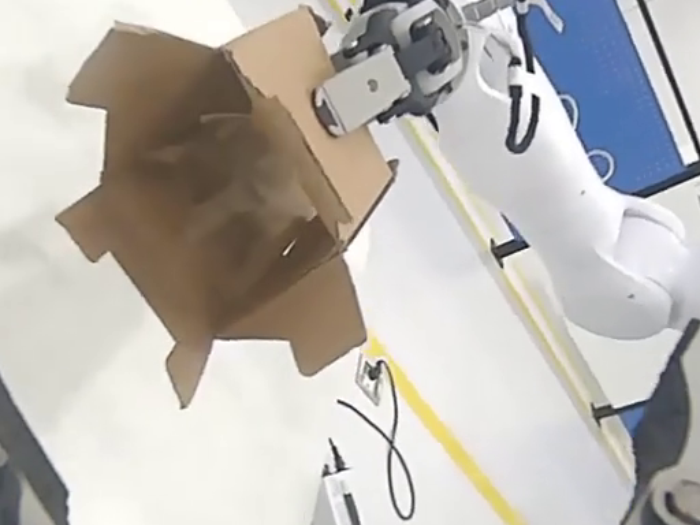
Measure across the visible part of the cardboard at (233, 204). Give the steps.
Real size ≈ 12.7 cm
Edges: (137, 27), (321, 368)
Size in the image = √((321 - 137)² + (368 - 27)²) = 387 px
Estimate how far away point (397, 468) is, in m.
1.887
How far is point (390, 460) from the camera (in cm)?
187.5
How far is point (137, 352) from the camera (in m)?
0.413
